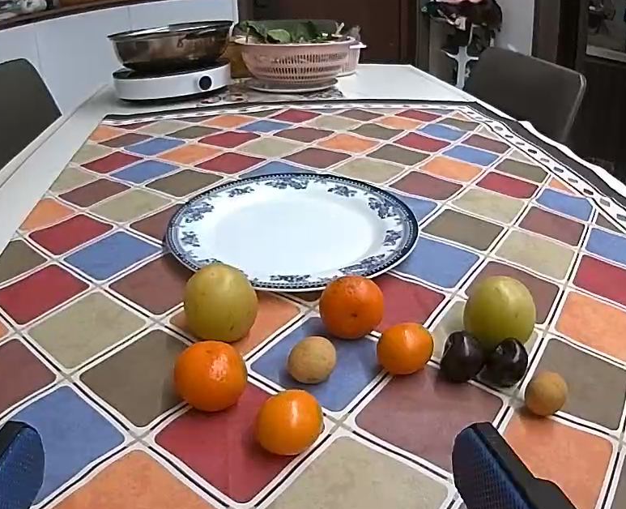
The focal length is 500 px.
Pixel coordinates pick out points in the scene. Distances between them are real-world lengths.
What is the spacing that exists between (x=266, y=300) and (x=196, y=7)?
1916 millimetres

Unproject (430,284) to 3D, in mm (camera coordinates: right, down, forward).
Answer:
(91, 22, 376)

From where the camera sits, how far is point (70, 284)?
1.215 ft

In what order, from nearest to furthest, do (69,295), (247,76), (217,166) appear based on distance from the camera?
1. (69,295)
2. (217,166)
3. (247,76)

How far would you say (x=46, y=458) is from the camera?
0.731ft

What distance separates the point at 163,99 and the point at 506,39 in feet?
6.04

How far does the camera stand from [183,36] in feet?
2.78

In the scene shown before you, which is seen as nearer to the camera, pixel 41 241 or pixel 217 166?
pixel 41 241

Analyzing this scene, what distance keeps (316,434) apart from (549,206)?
414 mm

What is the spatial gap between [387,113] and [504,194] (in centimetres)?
34.9

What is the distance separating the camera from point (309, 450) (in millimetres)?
242

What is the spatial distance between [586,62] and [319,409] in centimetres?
220.7

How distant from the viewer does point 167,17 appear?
186.8 cm

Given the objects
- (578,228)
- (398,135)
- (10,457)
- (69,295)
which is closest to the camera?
(10,457)

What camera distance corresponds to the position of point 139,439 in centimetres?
24.1

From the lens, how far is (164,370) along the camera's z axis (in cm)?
29.0

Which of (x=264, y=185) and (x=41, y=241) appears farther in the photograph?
(x=264, y=185)

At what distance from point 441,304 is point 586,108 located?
2077 mm

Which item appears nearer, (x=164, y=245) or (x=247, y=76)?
(x=164, y=245)

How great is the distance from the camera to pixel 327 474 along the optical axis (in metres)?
0.23

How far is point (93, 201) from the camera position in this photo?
51.6 centimetres

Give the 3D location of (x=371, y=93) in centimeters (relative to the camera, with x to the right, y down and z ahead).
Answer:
(12.5, -32.9, 98.5)

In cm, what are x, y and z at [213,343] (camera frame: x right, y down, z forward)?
(-5.4, 4.8, 26.5)
